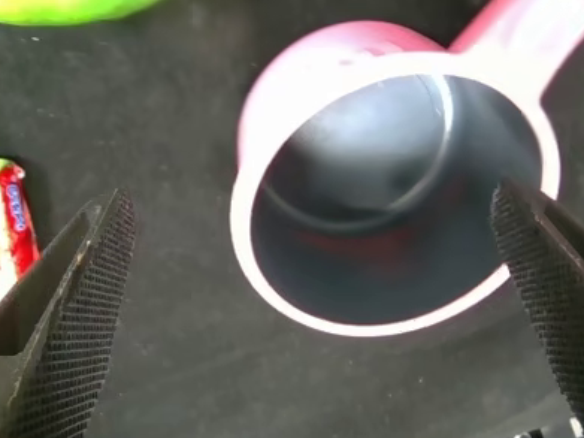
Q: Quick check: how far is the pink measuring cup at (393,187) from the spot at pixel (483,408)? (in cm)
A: ~17.1 cm
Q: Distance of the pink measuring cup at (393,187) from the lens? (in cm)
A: ~18.3 cm
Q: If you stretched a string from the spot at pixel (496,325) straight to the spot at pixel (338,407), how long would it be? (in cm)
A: ~9.2 cm
